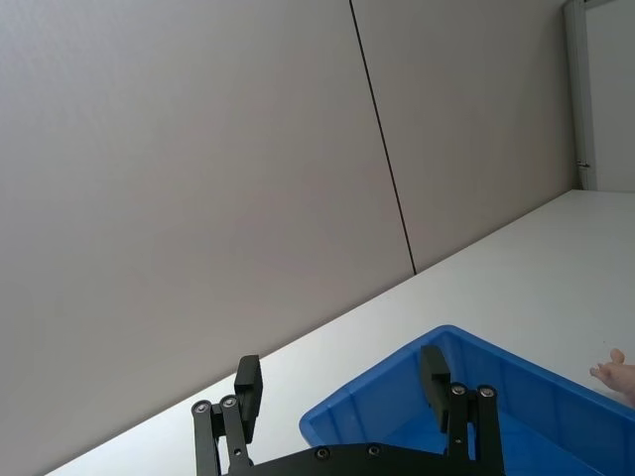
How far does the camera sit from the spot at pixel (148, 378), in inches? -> 19.2 in
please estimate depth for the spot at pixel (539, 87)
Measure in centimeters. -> 71.9 cm
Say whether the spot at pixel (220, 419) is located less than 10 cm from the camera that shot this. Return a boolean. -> False
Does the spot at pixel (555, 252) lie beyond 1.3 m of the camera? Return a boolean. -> False
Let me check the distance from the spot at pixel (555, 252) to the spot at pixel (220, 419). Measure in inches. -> 23.7 in
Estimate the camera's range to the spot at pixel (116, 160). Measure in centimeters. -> 43.7 cm
